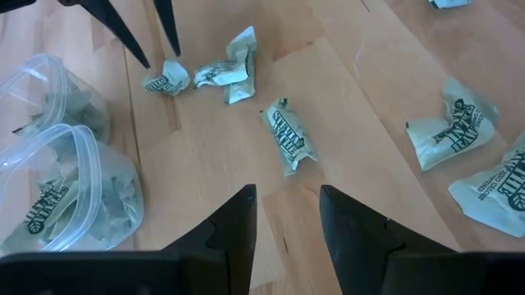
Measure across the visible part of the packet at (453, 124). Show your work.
Physical size ≈ 4.9 cm
Edges: (418, 161), (481, 97)
Size in the image = √((481 - 418)² + (161 - 97)²) = 90 px
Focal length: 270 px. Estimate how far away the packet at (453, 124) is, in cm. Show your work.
Depth = focal length · physical size / size in the image = 270 · 4.9 / 90 = 14.7 cm
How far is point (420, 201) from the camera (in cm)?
13.8
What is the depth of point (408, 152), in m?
0.148
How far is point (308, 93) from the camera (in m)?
0.182
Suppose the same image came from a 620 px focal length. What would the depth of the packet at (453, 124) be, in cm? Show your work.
Depth = focal length · physical size / size in the image = 620 · 4.9 / 90 = 33.8 cm
